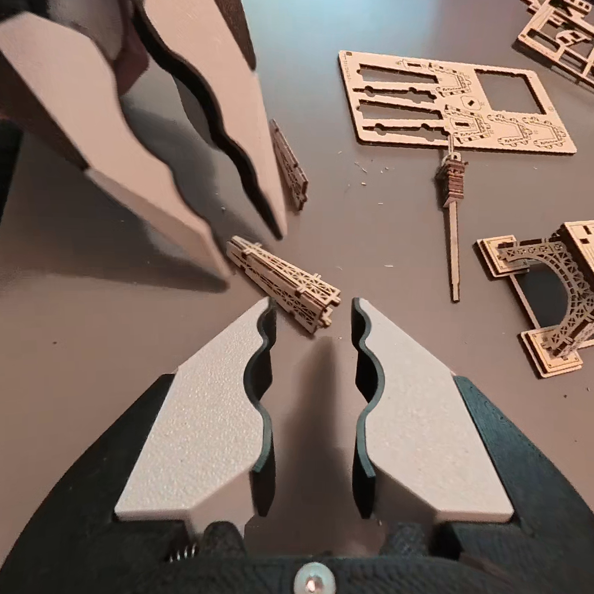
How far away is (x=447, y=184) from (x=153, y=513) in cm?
22.3

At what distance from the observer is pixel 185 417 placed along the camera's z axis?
0.261 feet

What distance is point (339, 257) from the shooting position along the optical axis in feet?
0.645

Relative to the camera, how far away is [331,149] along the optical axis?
0.772ft

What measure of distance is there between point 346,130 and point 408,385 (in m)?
0.204

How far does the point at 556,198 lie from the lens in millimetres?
242

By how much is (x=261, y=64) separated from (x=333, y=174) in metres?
0.102

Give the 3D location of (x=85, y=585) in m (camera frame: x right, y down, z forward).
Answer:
(-0.031, 0.042, 0.050)

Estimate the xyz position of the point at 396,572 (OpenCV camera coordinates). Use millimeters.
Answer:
(14, 39, 47)

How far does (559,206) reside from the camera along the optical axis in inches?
9.41

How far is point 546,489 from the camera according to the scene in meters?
0.061

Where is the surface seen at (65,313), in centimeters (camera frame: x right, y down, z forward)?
(-9.9, 0.9, 16.3)

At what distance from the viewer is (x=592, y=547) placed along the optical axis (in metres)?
0.052

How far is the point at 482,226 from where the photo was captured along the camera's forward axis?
0.725ft

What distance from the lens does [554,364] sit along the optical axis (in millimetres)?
174
